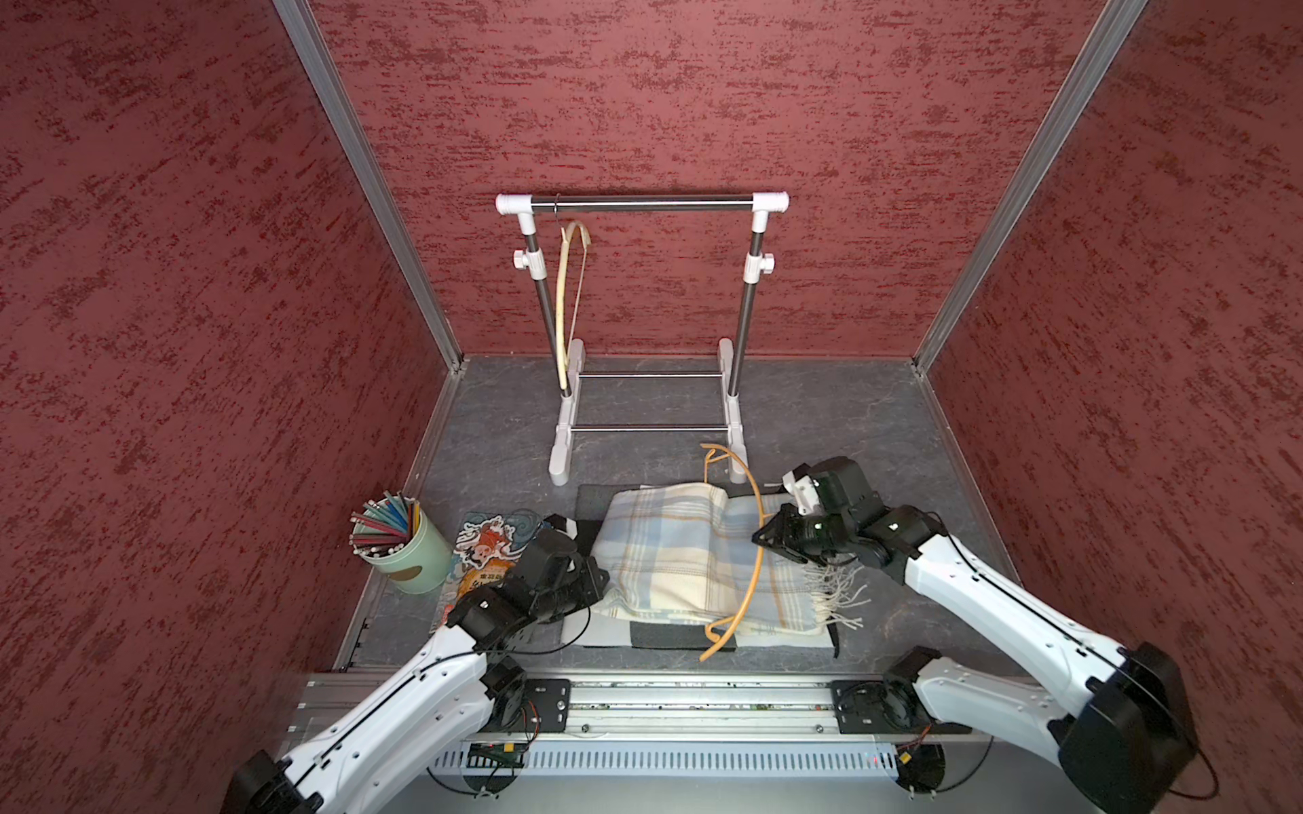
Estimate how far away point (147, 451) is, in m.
0.531
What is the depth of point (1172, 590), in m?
0.658
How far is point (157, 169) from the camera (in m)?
0.539
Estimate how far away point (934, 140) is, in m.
0.863
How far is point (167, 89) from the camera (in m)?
0.551
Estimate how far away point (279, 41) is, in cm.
71.4
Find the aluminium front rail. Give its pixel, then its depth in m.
(611, 709), 0.768 m
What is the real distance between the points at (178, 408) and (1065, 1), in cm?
129.5
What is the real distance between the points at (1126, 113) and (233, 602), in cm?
141.6
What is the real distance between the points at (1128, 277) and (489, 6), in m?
1.017
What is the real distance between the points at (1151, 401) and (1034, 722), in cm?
48.8
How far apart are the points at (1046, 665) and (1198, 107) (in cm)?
72.7
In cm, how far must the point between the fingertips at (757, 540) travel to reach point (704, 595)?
12.1
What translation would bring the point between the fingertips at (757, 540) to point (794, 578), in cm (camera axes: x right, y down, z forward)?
7.6, 8.2, 5.9
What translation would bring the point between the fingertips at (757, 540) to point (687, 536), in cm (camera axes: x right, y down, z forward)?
-10.9, 1.3, 7.3
